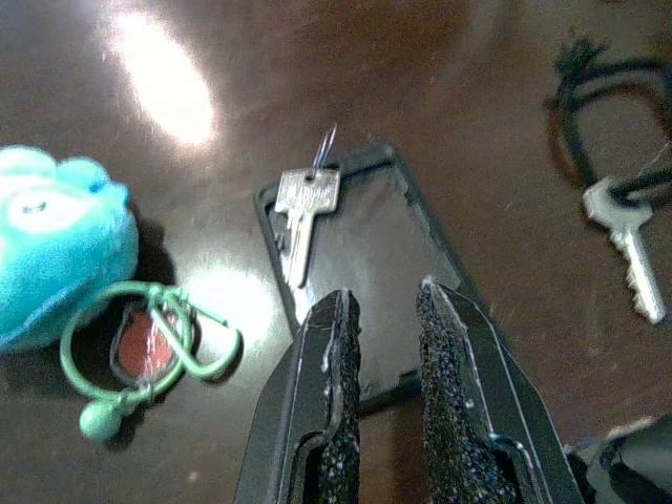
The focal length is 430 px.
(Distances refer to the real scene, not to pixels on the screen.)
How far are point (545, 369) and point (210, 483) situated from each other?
108 millimetres

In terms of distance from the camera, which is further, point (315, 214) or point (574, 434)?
point (315, 214)

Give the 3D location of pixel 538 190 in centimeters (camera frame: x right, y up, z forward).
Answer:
(7.7, 2.4, 16.5)

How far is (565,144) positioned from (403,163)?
0.066m

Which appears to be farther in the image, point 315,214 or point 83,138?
point 83,138

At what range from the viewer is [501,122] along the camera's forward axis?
18.5cm

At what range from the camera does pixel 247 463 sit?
0.206 feet

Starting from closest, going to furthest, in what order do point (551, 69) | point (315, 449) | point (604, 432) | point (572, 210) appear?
point (315, 449), point (604, 432), point (572, 210), point (551, 69)

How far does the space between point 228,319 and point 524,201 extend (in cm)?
12.1

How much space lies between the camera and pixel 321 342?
0.080m

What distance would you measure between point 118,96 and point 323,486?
10.44 inches

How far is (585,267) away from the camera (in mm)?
146

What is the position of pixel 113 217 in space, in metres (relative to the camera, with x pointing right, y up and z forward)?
(-0.085, 0.013, 0.160)

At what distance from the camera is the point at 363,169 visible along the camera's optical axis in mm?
184

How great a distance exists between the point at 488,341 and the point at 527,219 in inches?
3.74

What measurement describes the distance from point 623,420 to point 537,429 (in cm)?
7.8

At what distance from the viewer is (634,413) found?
0.395ft

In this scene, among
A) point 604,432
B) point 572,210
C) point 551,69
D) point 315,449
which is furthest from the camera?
point 551,69

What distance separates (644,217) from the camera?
150 mm

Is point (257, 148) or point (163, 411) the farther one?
point (257, 148)

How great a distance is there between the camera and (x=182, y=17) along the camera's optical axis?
0.291 metres

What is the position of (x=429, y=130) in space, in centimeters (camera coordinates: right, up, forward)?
(4.0, 5.4, 19.1)

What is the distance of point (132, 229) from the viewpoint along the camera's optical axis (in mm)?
166
